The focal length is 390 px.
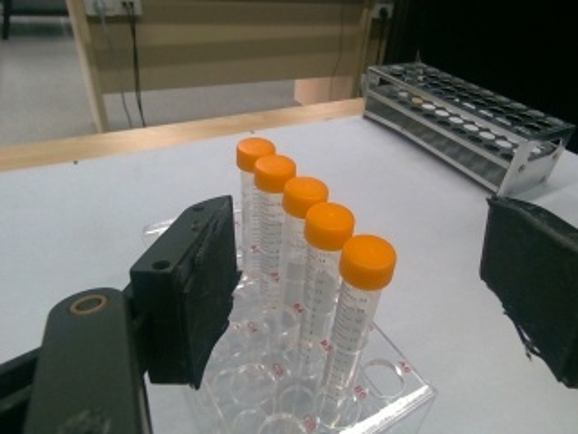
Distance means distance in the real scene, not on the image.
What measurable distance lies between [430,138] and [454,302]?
10.10 inches

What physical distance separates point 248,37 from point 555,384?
5.202 feet

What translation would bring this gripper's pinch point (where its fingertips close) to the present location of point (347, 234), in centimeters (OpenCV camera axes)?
(0.6, 0.5, 5.0)

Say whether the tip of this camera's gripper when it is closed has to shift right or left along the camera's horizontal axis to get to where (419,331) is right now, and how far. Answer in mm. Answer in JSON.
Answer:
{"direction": "right", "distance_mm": 73}

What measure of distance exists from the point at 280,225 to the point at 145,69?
4.831 feet

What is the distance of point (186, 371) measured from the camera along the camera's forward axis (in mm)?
75

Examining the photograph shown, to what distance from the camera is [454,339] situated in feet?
0.87

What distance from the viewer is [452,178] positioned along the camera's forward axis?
444mm

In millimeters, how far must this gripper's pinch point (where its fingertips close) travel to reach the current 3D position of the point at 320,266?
62

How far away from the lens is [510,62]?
1.16 m

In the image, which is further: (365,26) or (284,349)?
(365,26)

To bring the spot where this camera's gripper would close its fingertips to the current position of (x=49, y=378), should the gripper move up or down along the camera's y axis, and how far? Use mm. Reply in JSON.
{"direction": "down", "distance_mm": 19}

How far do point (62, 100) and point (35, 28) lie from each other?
1.72m

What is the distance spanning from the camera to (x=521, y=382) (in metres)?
0.24

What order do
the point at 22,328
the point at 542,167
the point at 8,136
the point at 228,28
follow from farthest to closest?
1. the point at 8,136
2. the point at 228,28
3. the point at 542,167
4. the point at 22,328

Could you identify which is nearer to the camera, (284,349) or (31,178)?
(284,349)

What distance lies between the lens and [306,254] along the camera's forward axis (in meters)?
0.19

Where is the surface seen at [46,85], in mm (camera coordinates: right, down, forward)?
(-1410, -765, 2387)

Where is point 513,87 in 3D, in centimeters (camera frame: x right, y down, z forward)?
(69.7, -40.1, 115.9)

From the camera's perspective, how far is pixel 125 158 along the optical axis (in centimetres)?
43.2

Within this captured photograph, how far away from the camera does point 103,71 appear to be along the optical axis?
56.07 inches

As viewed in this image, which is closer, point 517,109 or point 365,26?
point 517,109

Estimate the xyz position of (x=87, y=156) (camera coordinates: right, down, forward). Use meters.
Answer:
(-0.231, -0.070, 0.470)

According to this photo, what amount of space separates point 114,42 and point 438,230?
4.582 ft

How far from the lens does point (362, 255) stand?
0.14 meters

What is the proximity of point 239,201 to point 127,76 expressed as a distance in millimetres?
1296

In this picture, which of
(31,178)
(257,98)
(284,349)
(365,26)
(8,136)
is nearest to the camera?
(284,349)
